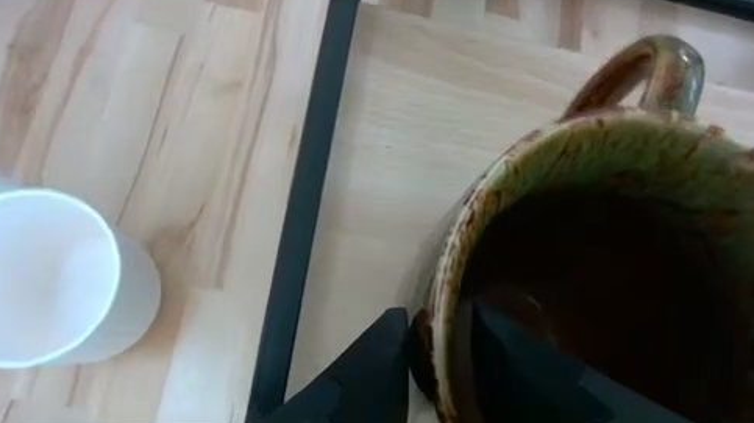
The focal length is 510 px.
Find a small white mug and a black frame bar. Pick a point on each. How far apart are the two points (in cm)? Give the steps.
Small white mug: at (32, 281), depth ≈ 30.2 cm
Black frame bar: at (305, 206), depth ≈ 18.7 cm
Gap in the image plane ≈ 18.8 cm
Depth gap = 30.2 - 18.7 = 11.5 cm
Straight-line distance = sqrt(gap in the image plane^2 + depth gap^2) = sqrt(18.8^2 + 11.5^2) = 22.0 cm
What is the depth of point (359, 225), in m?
0.211
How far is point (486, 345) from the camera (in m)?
0.091
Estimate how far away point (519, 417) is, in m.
0.076
